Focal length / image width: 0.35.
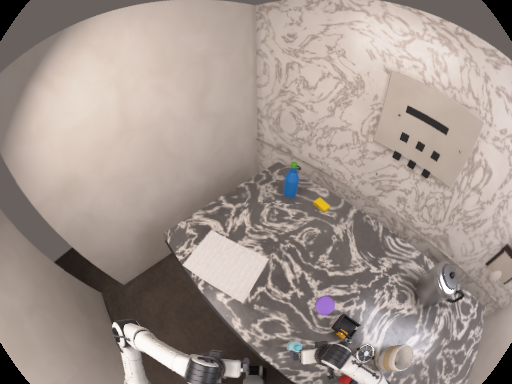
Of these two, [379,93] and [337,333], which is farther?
[379,93]

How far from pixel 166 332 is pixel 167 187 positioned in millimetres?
1453

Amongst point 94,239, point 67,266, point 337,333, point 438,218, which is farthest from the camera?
point 67,266

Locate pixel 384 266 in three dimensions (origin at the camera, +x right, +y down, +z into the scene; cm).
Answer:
(82.2, 47.7, 86.8)

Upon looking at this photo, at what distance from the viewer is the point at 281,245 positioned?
3.410ft

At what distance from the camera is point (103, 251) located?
1186 millimetres

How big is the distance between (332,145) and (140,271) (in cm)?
238.9

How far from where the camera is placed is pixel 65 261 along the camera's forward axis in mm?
1538

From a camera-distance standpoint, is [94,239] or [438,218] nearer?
[438,218]

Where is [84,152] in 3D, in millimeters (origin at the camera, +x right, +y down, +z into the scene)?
(-1148, -264, 783)

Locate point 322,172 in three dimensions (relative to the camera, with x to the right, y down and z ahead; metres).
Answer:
(0.596, -0.175, 1.521)

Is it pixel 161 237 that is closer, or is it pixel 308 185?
pixel 308 185

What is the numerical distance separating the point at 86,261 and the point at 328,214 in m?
3.16

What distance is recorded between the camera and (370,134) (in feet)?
3.38

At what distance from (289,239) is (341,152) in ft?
2.64

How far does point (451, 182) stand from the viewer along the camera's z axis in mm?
632

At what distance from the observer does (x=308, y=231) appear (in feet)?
3.62

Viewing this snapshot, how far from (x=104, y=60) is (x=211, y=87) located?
34.33 inches

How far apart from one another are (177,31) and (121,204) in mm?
1389

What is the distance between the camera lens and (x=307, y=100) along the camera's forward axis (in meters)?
1.27

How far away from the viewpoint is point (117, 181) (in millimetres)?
1078

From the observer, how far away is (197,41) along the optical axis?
933 millimetres

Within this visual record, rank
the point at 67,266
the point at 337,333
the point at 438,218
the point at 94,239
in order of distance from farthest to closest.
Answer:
the point at 67,266 → the point at 94,239 → the point at 438,218 → the point at 337,333
